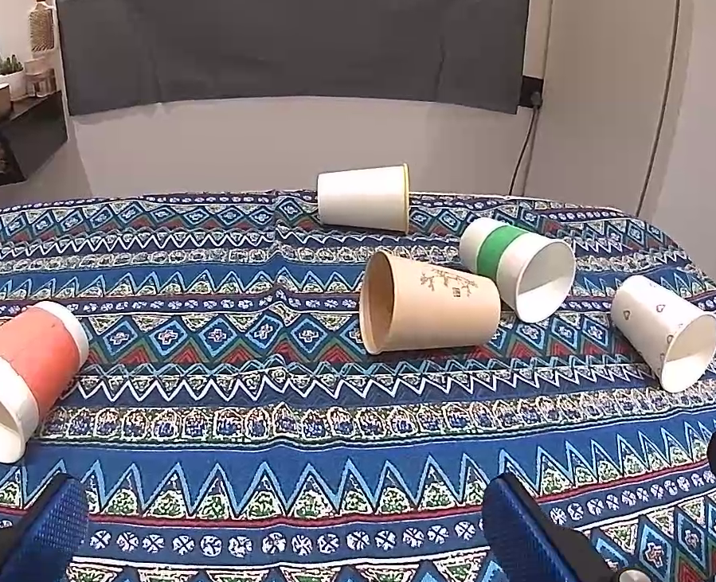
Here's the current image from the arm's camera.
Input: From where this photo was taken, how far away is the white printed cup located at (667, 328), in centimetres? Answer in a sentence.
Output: The camera is 33.1 centimeters from the white printed cup located at (667, 328).
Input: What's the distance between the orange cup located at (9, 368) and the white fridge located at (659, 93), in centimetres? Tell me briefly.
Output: roughly 112.1 centimeters
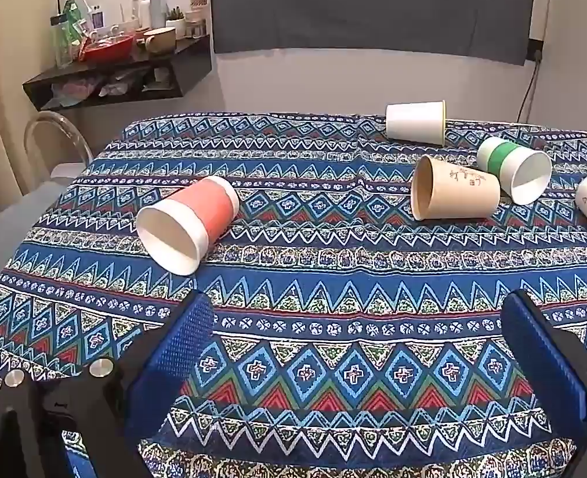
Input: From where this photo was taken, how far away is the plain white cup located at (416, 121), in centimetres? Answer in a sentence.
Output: The camera is 48.8 centimeters from the plain white cup located at (416, 121).
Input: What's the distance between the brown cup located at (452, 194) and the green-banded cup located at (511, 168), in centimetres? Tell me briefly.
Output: roughly 10.9 centimeters
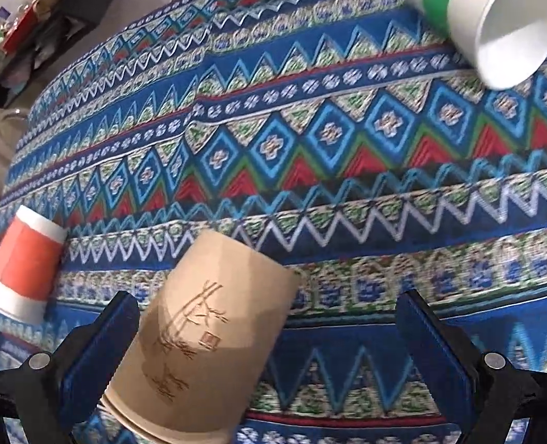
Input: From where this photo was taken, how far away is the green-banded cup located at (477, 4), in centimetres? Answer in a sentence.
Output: The camera is 10.2 centimeters from the green-banded cup located at (477, 4).
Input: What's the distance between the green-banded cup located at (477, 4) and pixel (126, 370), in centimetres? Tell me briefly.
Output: roughly 22.2 centimeters
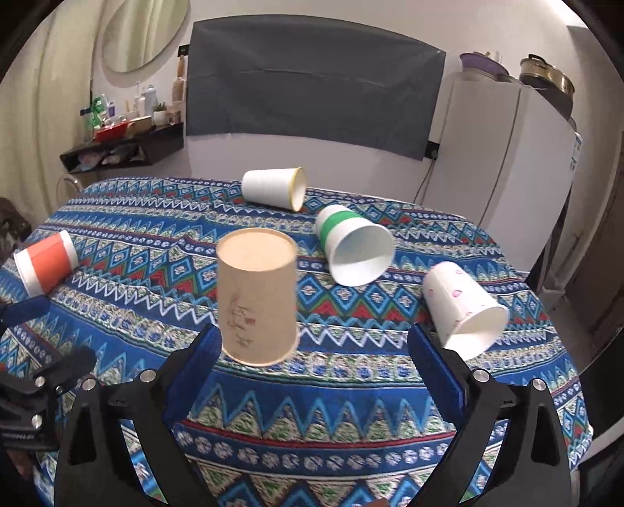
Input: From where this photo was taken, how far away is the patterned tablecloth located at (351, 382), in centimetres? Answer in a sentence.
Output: The camera is 17.2 centimeters from the patterned tablecloth located at (351, 382).
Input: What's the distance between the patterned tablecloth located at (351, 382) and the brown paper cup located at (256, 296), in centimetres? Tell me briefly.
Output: roughly 10.6 centimeters
